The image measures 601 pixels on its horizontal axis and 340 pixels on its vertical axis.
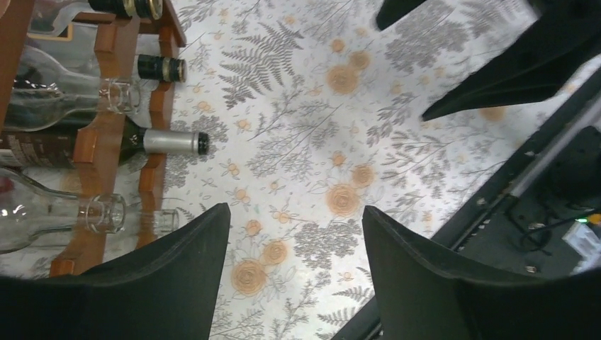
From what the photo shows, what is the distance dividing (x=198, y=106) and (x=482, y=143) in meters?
0.393

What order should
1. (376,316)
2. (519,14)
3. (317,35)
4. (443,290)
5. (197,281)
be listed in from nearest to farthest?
(443,290) < (197,281) < (376,316) < (317,35) < (519,14)

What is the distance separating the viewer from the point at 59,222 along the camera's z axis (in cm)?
21.7

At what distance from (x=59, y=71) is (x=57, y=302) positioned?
0.265 metres

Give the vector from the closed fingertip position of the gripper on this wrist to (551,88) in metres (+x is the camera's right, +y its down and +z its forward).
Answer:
(0.153, -0.070, 0.032)

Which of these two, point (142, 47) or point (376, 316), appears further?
point (142, 47)

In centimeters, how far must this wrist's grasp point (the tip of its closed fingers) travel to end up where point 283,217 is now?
23.0

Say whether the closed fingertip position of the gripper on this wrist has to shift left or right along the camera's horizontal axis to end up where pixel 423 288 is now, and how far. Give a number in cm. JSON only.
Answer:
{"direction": "right", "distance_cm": 3.3}

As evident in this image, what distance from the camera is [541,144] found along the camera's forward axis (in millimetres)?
432

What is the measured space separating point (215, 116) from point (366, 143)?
0.669 ft

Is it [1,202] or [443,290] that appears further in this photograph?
[1,202]

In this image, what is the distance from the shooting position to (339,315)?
1.157ft

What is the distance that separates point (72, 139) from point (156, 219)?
0.115 metres

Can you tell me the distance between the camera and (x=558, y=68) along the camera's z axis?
0.535ft

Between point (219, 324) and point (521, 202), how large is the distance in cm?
40.8

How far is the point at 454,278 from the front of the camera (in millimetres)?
64

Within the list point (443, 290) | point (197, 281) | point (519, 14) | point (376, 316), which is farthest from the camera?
point (519, 14)

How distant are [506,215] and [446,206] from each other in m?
0.080

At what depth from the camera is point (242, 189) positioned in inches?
14.99

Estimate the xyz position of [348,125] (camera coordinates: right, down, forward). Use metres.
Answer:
(0.063, -0.066, 0.414)

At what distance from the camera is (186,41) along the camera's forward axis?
0.427 m

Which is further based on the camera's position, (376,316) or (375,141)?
(375,141)

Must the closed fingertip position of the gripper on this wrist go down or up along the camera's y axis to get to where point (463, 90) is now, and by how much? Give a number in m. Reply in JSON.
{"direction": "up", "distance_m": 0.070}

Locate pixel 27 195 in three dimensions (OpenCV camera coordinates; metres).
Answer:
(-0.196, 0.016, 0.215)

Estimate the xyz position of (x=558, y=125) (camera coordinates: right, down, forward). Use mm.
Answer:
(376, -70, 442)

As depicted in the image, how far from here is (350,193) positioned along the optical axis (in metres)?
0.390

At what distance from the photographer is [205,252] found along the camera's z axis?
10.8 centimetres
